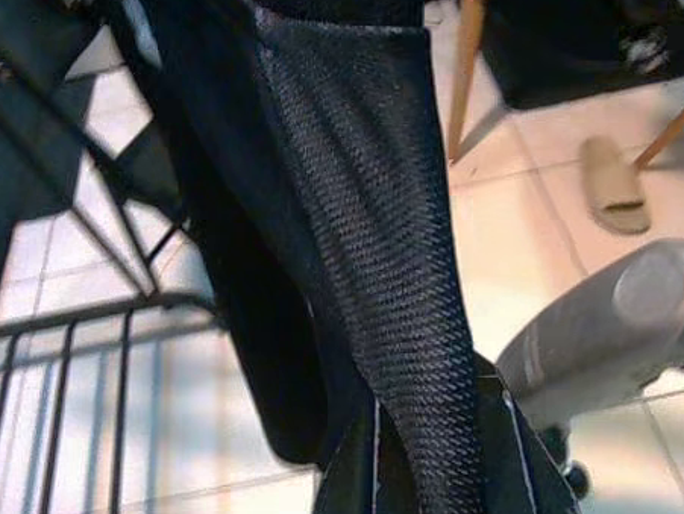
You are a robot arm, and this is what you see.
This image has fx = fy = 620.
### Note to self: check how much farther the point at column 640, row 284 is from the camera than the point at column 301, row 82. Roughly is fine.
Approximately 31 cm.

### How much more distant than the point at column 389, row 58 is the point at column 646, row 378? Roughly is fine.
Something like 33 cm.

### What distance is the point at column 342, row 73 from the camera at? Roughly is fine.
The depth is 8 cm.

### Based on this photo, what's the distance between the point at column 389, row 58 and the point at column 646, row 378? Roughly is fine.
Estimated: 40 cm.

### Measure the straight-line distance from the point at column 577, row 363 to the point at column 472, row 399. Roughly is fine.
It comes to 41 cm.

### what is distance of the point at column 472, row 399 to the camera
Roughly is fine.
Its depth is about 7 cm.

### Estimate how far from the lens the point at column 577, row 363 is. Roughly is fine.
Approximately 44 cm.

